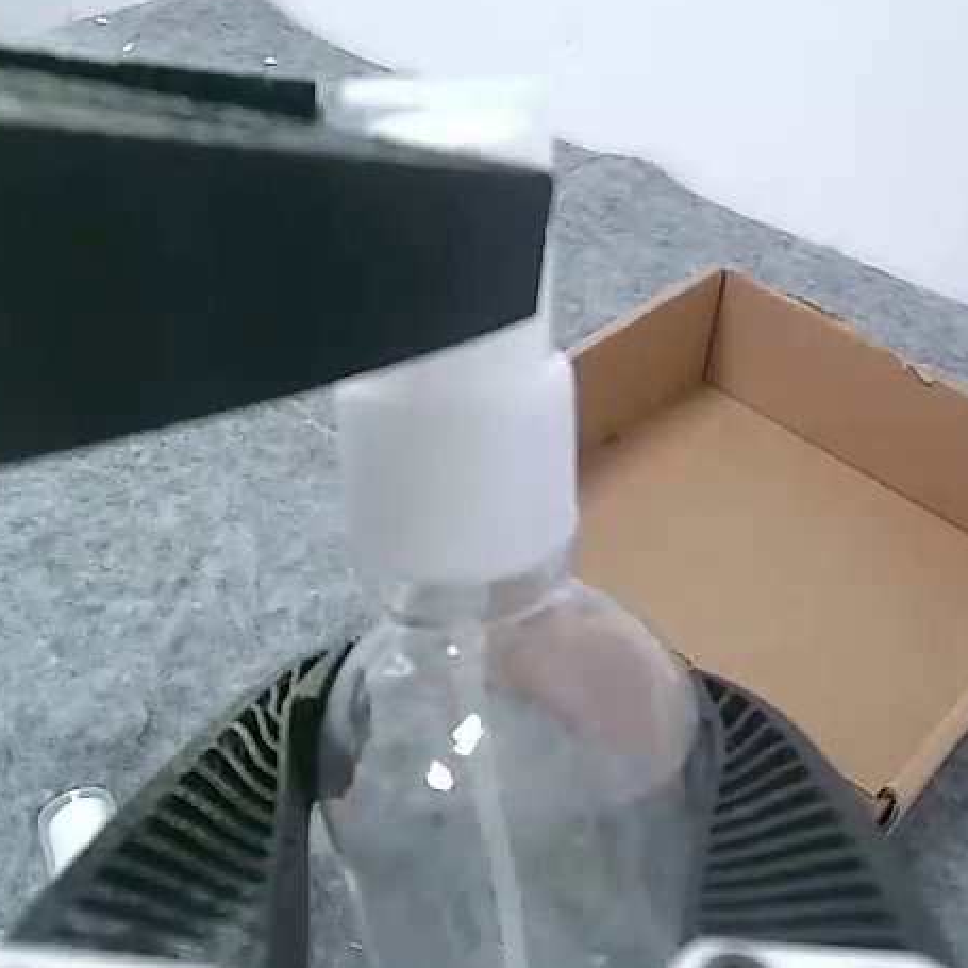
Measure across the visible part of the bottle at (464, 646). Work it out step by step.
Physical size ≈ 3.6 cm
Endpoints: (358, 646), (660, 646)
Size in the image = 660 - 358 = 302 px
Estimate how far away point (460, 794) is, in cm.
10.0
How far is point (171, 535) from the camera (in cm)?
35.2
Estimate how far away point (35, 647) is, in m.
0.309
